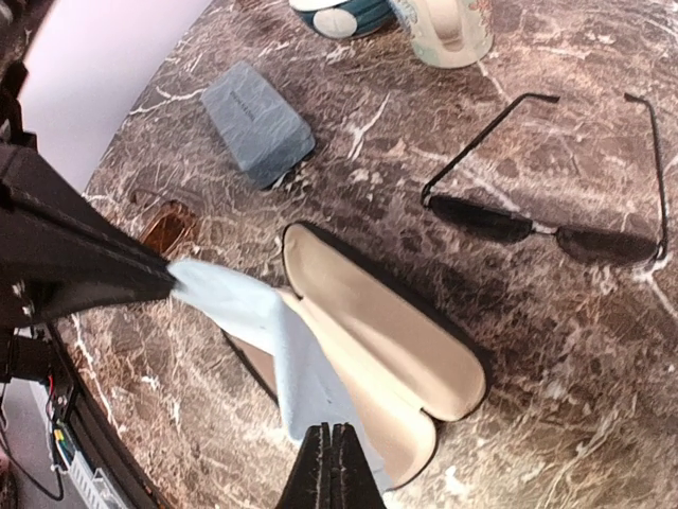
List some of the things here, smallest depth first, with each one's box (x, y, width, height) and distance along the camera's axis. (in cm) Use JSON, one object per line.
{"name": "black sunglasses", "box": [422, 93, 246, 172], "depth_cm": 18.6}
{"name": "open glasses case", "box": [229, 223, 257, 264], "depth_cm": 19.8}
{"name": "beige ceramic mug", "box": [389, 0, 105, 68], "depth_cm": 23.0}
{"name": "teal bowl", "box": [290, 0, 104, 39], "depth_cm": 28.6}
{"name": "gray rectangular box", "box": [201, 62, 115, 127], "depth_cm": 28.7}

